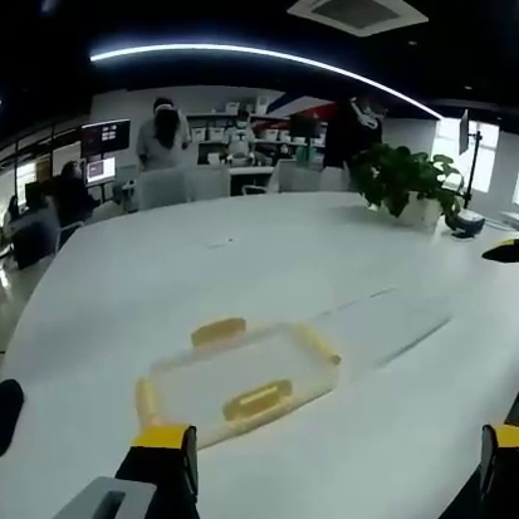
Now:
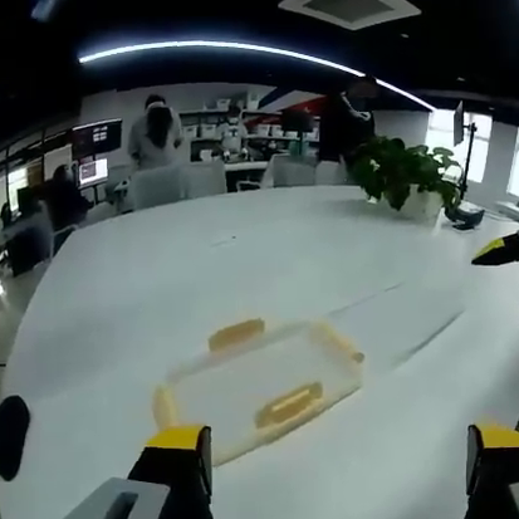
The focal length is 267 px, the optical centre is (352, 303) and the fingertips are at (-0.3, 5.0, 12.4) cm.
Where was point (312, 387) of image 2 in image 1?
[280, 384]
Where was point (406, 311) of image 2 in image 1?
[392, 316]
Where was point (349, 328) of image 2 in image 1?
[332, 331]
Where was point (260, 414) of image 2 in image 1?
[228, 406]
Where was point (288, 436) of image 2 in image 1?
[258, 430]
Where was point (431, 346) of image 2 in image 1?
[414, 351]
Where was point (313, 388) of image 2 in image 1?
[281, 386]
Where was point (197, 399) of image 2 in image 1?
[177, 392]
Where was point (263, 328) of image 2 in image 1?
[244, 327]
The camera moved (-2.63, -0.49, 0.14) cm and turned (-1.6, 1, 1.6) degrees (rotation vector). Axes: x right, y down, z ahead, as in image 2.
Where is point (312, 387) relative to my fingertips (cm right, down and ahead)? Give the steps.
In image 1: (280, 384)
Lens distortion: too large to triangulate
Depth: about 19.9 cm
Right of the camera: about -3.1 cm
Down from the camera: about 6.5 cm
Offset = (right, down, depth) - fingertips = (-3.1, 6.5, 19.9) - (-0.3, 5.0, 12.4) = (-2.8, 1.5, 7.5) cm
Between the fingers? no
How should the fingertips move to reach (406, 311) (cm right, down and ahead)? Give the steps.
In image 1: (392, 316)
Lens distortion: small
With the camera's turn undone = (392, 316) rotated by (1.6, -1, -1.6) degrees = (387, 307)
Shift in x = 387 - 406 = -19 px
Pixels from centre = 387 - 352 = 35 px
Depth = (focal length * move right - pixels from centre * move ahead) / shift = (267 * (-2.63) - 35 * 0.14) / (-19) = (-702.21 - 4.9) / (-19) = -707.11 / (-19) = 37.2 cm
Right of the camera: about 7.7 cm
Down from the camera: about 1.1 cm
Offset = (right, down, depth) - fingertips = (7.7, 1.1, 37.2) - (-0.3, 5.0, 12.4) = (8.0, -3.9, 24.8) cm
Between the fingers? no
